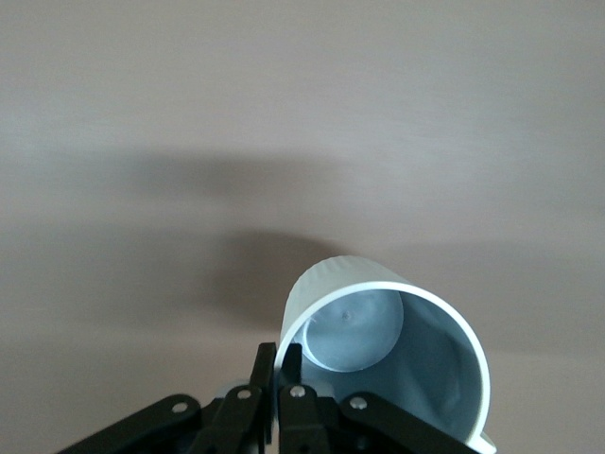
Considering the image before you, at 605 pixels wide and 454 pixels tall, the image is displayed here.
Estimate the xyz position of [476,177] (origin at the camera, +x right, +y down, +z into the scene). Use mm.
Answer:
(127, -38, 270)

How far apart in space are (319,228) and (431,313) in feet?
0.40

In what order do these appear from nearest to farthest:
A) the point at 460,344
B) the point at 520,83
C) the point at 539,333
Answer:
the point at 460,344 → the point at 520,83 → the point at 539,333

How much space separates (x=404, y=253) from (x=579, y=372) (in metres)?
0.18

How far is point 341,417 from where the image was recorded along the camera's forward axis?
10.8 cm

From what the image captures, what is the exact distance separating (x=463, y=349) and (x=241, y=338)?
19.1 centimetres

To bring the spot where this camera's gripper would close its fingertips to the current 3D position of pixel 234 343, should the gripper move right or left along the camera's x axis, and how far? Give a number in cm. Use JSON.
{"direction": "left", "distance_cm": 4.6}

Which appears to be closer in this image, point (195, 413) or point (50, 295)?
point (195, 413)

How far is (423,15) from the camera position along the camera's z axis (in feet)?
0.82

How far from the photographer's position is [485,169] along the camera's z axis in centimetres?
26.8

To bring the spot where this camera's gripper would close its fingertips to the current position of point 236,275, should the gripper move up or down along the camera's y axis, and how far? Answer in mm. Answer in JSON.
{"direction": "up", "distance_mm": 23}

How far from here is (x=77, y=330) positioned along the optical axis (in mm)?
301

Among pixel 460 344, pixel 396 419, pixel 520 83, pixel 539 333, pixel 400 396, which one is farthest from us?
pixel 539 333

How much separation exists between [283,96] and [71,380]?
295mm

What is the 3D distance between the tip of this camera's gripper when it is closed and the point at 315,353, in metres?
0.07

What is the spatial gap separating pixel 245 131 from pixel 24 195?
0.18 meters

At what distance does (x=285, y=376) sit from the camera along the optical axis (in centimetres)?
13.2

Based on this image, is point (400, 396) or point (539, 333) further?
point (539, 333)

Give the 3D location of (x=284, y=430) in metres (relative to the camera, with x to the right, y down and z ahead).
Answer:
(-0.005, 0.051, 0.091)

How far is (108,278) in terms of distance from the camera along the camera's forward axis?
29.2 centimetres

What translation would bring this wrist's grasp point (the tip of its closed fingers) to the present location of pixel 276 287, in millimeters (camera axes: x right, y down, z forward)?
(-12, -14, 125)

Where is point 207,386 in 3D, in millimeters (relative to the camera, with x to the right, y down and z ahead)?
(-82, 133, 306)

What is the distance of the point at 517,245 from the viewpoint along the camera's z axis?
0.28 meters

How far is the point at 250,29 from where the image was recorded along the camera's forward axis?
0.26 m

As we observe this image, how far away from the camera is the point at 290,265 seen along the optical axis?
28.6cm

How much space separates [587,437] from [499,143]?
25.8cm

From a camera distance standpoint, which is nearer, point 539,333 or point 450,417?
point 450,417
